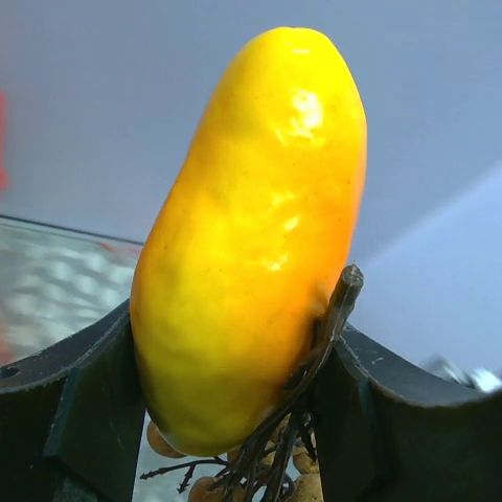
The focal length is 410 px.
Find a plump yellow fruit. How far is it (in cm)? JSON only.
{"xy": [245, 251], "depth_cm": 8.9}
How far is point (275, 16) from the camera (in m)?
0.485
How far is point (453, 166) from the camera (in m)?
0.845
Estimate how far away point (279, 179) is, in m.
0.089
